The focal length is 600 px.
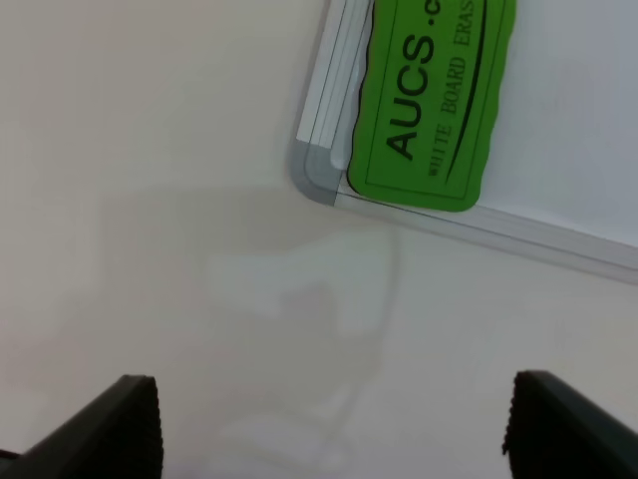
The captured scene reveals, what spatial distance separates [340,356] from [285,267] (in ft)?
0.174

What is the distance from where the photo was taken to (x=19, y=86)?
27.6 cm

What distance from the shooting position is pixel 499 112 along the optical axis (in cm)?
28.8

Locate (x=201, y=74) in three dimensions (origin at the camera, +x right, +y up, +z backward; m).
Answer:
(-0.053, 0.074, -0.279)

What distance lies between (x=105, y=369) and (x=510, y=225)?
0.689ft

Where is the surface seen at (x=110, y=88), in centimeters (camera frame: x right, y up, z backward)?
(-9.5, 6.8, -27.8)

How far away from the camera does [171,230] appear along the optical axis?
0.289 m

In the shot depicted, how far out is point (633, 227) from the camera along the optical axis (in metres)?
0.300

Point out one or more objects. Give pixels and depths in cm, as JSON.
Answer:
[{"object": "eraser", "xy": [428, 100], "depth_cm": 26.1}]

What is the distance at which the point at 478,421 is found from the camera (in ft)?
1.025

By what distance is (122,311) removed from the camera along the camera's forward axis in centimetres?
29.5

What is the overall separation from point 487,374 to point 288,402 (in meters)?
0.102

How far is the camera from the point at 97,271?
0.291 m

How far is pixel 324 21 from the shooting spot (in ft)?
0.916
